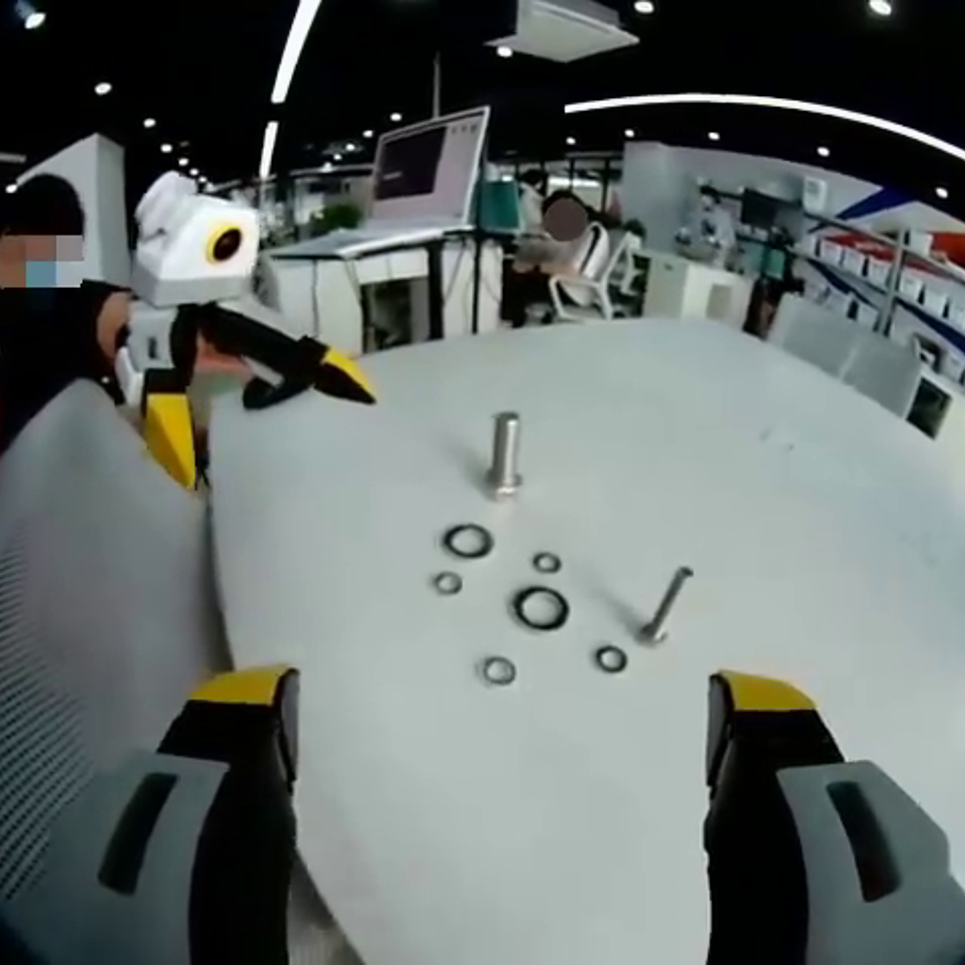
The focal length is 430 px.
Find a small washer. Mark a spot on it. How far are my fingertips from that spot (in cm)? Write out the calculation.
Where the fingertips would meet: at (497, 685), depth ≈ 12.5 cm
Small washer: at (465, 541), depth ≈ 29.1 cm
Ahead = object depth - fingertip depth = 29.1 - 12.5 = 16.6 cm
Right of the fingertips ≈ -1.8 cm
Down from the fingertips ≈ -2.7 cm
Distance = √(ahead² + right² + down²) = √(16.6² + (-1.8)² + (-2.7)²) = 16.9 cm
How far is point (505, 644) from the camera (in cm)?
22.7
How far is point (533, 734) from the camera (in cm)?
18.4
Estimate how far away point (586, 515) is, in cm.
31.9
